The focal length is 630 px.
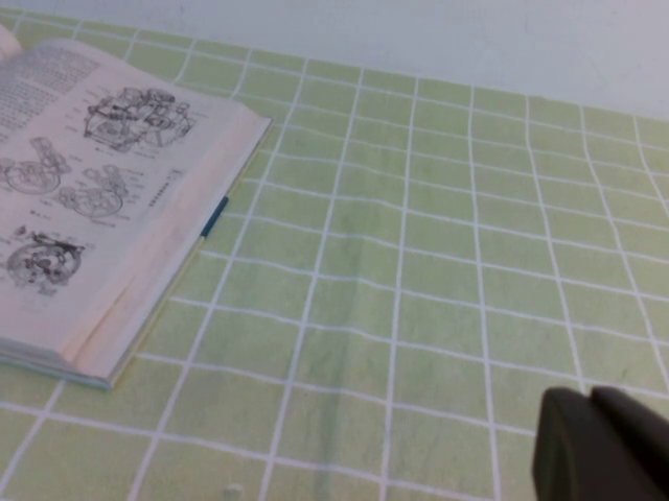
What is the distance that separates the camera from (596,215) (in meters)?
0.443

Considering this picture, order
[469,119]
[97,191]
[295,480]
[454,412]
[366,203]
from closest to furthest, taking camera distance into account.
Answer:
[295,480] < [454,412] < [97,191] < [366,203] < [469,119]

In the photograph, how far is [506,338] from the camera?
33.9 centimetres

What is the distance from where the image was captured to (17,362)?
28.0 cm

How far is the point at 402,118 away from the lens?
1.676 ft

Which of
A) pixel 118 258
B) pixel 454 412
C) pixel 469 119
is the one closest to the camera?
pixel 454 412

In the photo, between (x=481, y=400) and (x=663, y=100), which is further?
(x=663, y=100)

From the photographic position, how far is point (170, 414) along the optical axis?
274 mm

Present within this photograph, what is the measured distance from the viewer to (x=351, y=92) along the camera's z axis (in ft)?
1.734

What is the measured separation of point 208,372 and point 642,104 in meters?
0.466

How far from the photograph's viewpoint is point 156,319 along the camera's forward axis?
0.313m

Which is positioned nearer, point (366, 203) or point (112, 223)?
point (112, 223)

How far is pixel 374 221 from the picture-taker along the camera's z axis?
401mm

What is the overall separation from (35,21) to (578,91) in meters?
0.469

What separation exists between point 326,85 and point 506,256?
22.9 centimetres

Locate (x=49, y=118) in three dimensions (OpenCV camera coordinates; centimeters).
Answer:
(-17.7, -9.1, 40.0)

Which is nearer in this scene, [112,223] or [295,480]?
[295,480]

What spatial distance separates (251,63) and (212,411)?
35.1cm

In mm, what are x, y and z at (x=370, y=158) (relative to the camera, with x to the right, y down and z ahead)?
(28, -77, 460)

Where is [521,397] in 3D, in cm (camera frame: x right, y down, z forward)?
(9.2, 6.5, 31.0)

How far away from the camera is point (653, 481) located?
86 millimetres

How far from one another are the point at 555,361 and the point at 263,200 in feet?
0.646

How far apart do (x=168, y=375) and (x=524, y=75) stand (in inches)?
16.48
